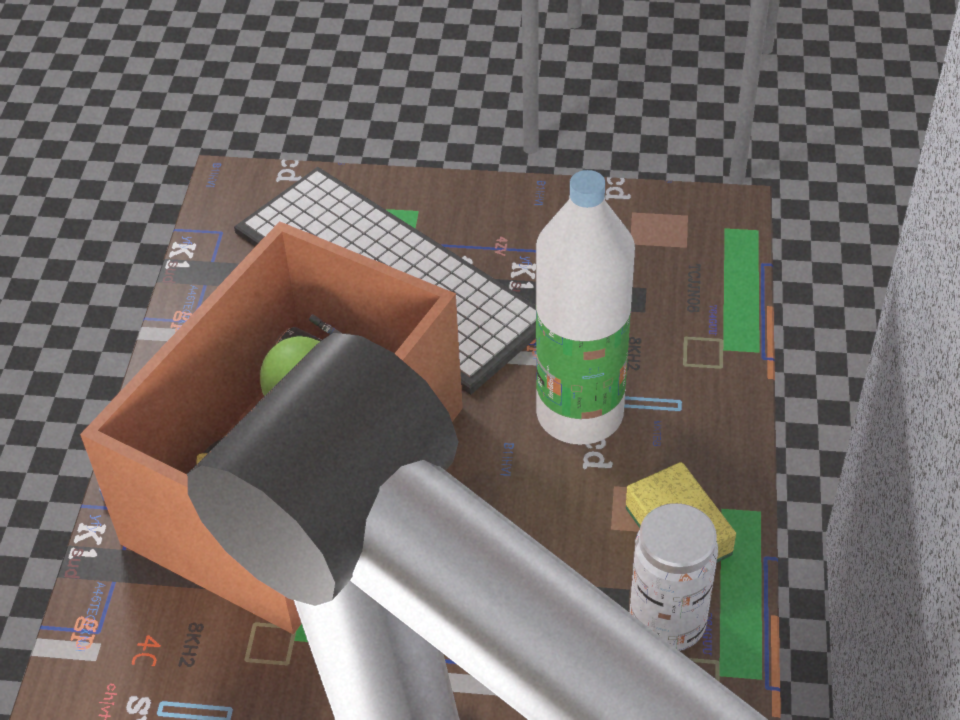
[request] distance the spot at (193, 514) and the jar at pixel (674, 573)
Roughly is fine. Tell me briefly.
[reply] About 0.4 meters, straight-line.
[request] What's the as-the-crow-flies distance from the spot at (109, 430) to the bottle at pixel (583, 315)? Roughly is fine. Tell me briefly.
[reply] Looks like 0.4 meters.
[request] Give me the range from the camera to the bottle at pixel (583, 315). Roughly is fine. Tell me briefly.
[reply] Around 1.4 meters.
